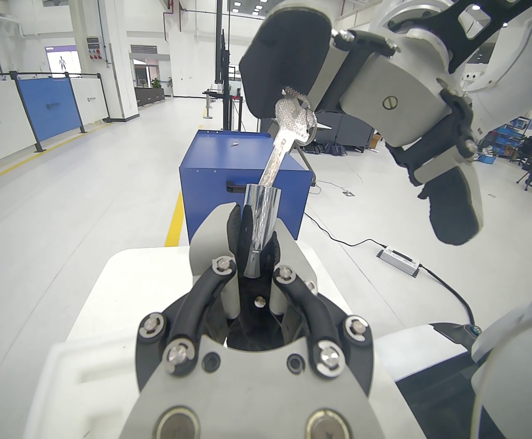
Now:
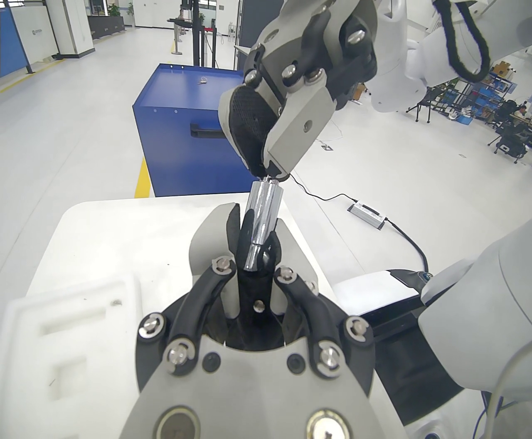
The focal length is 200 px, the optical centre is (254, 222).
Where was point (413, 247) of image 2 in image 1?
[455, 296]
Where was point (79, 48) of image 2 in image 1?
[126, 113]
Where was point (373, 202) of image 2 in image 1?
[404, 247]
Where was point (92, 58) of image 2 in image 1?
[137, 122]
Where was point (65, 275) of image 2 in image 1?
[106, 321]
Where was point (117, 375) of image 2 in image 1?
hidden
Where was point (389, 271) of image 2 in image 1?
[431, 325]
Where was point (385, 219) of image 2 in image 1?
[420, 266]
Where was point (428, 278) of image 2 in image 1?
[476, 332]
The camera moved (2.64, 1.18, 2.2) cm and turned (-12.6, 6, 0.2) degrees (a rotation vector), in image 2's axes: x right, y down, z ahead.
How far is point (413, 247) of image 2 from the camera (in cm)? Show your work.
Match in image 1: (455, 296)
Lens distortion: too large to triangulate
Depth ~ 149.2 cm
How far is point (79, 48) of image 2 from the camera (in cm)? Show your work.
Match in image 1: (126, 113)
Lens distortion: too large to triangulate
Depth ~ 381.9 cm
